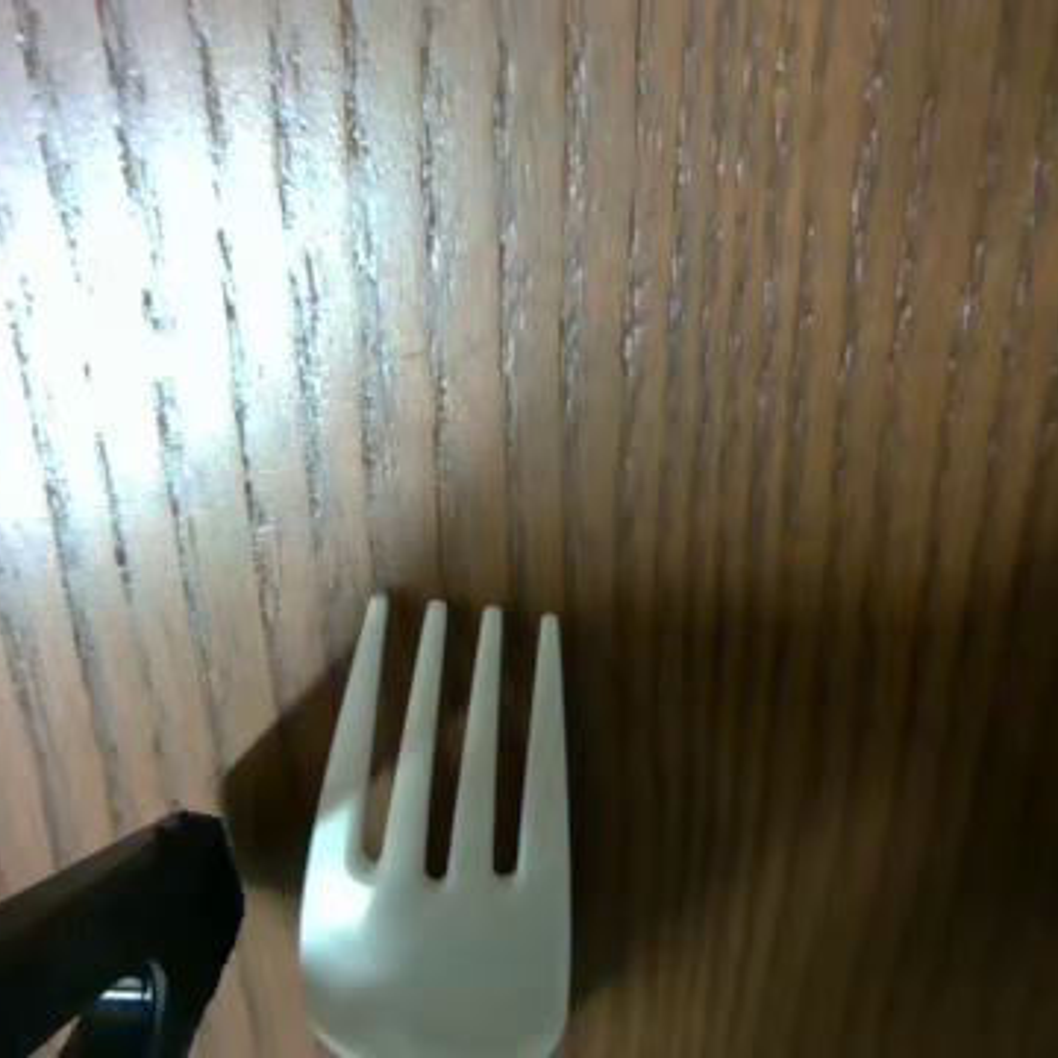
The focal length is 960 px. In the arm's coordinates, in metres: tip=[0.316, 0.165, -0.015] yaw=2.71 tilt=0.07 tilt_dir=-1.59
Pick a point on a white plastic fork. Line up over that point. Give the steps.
White plastic fork: pixel (433, 956)
Spot straight below the gripper: (655, 839)
Offset right in the picture ≈ -0.020 m
Offset up in the picture ≈ -0.002 m
Picture right, in the arm's axes = (cos(yaw), sin(yaw)) = (cos(2.71), sin(2.71)) = (-0.908, 0.418)
Picture up, in the arm's axes = (-sin(yaw), cos(yaw)) = (-0.418, -0.908)
Move = offset right · picture right + offset up · picture up = -0.020 · (-0.908, 0.418) + (-0.002) · (-0.418, -0.908) = (0.019, -0.007) m
New position = tip + move = (0.316, 0.165) + (0.019, -0.007) = (0.335, 0.158) m
Distance to move = √(0.019² + (-0.007)²) = 0.02025 m
Lined up before moving (within 0.02 m)? 0.02025 ≥ 0.02, so no
